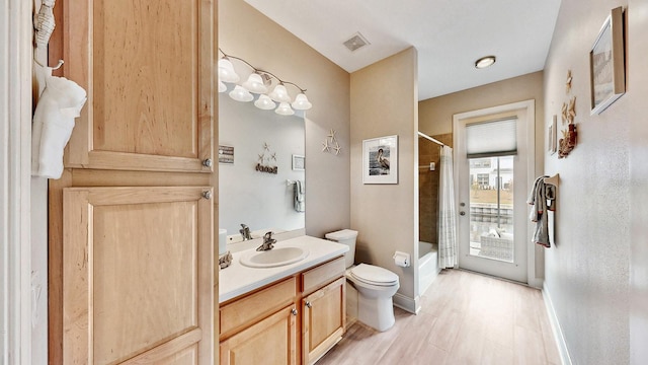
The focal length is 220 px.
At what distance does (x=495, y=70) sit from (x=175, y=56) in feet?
10.9

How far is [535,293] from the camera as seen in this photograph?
257cm

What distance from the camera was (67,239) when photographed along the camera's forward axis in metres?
0.60

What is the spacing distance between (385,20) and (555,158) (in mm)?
1872

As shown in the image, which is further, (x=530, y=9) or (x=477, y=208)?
(x=477, y=208)

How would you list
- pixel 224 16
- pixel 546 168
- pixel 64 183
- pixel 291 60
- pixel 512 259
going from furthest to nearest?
pixel 512 259 > pixel 546 168 > pixel 291 60 > pixel 224 16 > pixel 64 183

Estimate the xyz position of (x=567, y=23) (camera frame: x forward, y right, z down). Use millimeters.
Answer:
(1548, 1688, -1098)

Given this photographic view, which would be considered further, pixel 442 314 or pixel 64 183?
pixel 442 314

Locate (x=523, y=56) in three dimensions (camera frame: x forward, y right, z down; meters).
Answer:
(2.37, 2.12, -1.34)

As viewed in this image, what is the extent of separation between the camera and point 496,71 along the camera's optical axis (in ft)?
8.84

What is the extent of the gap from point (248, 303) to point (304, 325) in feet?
1.65

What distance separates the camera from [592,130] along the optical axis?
3.62ft

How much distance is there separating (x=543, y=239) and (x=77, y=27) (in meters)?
2.95

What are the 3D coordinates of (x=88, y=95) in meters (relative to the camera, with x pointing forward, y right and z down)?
(0.63, -0.66, -0.24)

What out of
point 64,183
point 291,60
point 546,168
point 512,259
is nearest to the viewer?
point 64,183

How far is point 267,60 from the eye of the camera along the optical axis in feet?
6.10

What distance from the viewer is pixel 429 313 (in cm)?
221

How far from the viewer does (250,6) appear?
1.74 m

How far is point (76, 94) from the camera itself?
541 mm

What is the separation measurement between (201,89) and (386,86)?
201cm

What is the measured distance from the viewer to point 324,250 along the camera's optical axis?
5.43ft

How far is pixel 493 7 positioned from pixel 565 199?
1.53 metres

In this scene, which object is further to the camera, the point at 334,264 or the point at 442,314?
the point at 442,314
